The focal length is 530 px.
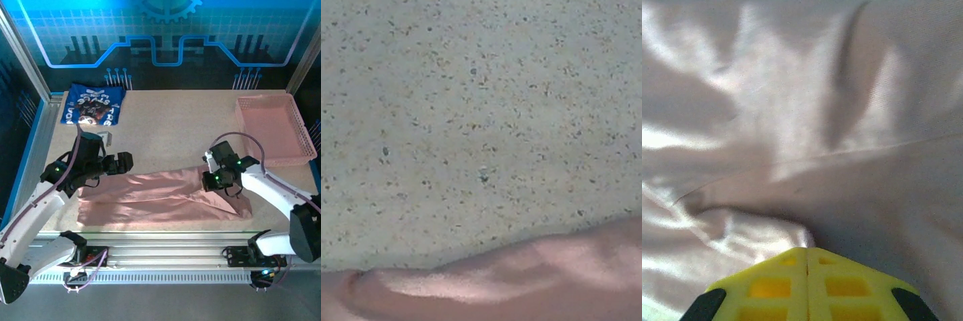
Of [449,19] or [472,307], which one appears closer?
[472,307]

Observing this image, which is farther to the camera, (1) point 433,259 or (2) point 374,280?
(1) point 433,259

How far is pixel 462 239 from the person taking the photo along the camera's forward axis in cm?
31.6

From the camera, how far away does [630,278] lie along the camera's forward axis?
0.351 m

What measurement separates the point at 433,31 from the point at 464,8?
31 millimetres

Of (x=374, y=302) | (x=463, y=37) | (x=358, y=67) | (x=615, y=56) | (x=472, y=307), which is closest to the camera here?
(x=374, y=302)

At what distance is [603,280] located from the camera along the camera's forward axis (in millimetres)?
343

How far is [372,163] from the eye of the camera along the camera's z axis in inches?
12.10

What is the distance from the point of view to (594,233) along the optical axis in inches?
13.74

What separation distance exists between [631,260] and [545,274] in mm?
65

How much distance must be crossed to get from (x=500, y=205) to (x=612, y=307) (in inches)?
3.98

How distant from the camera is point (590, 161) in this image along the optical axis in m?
0.370

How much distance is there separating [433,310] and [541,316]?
0.070 metres

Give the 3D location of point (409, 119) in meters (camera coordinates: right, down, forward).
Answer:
(-0.044, -0.025, 0.326)

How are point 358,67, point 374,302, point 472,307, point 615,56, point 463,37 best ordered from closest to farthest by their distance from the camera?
1. point 374,302
2. point 472,307
3. point 358,67
4. point 463,37
5. point 615,56

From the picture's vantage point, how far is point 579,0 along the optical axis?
0.413 m

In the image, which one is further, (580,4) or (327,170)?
(580,4)

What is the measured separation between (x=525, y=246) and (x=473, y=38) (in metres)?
0.143

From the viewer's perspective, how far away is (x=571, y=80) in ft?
1.266

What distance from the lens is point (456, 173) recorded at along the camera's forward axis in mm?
327

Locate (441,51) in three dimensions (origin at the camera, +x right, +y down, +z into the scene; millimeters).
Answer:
(-26, -69, 350)

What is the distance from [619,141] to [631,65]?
0.216ft

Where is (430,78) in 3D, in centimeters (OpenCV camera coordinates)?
(-3.2, -5.1, 34.1)
